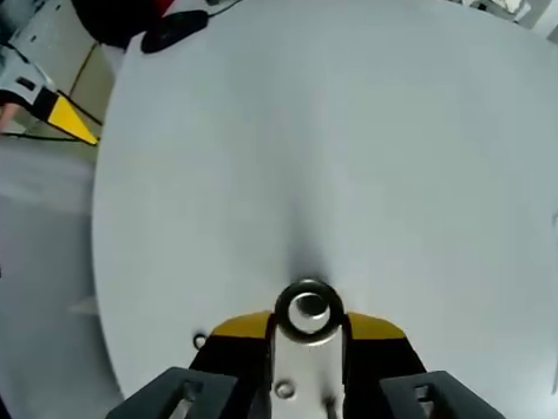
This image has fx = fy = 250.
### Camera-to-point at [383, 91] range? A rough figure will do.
231 mm from the camera.

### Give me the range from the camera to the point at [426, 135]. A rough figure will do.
The camera is 215 mm from the point at [426, 135].

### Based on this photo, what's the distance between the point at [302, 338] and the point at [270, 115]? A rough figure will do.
Looks like 199 mm.

